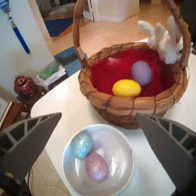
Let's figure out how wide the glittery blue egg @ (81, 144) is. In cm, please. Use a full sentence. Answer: To fit around the glittery blue egg @ (81, 144), the fingers should spread 5.2 cm.
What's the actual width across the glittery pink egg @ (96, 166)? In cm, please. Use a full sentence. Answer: To fit around the glittery pink egg @ (96, 166), the fingers should spread 5.1 cm.
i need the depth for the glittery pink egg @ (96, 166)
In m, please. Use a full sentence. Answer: From the viewpoint of this photo, the glittery pink egg @ (96, 166) is 0.187 m away.
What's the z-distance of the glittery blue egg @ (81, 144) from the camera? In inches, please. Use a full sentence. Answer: Along the camera's viewing axis, the glittery blue egg @ (81, 144) is 8.4 in out.
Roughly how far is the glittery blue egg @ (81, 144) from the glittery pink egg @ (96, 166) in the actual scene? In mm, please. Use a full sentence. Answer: A string stretched from the glittery blue egg @ (81, 144) to the glittery pink egg @ (96, 166) would measure 48 mm.
